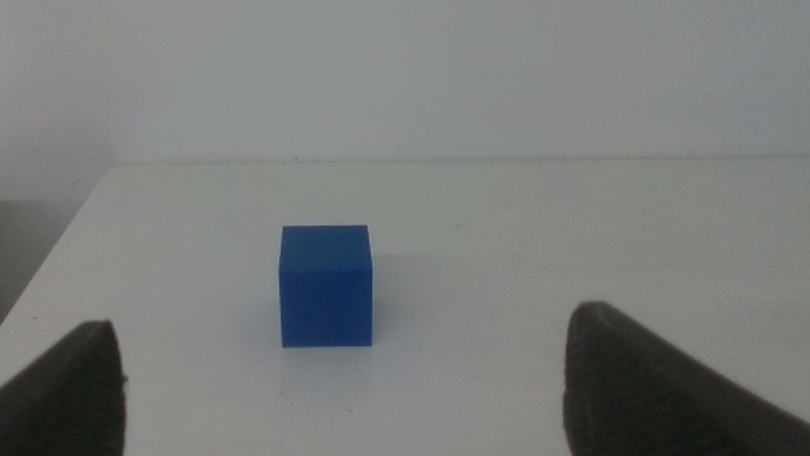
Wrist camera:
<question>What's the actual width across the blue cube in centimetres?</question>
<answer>5 centimeters</answer>
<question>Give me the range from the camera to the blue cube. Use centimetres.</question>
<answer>42 centimeters</answer>
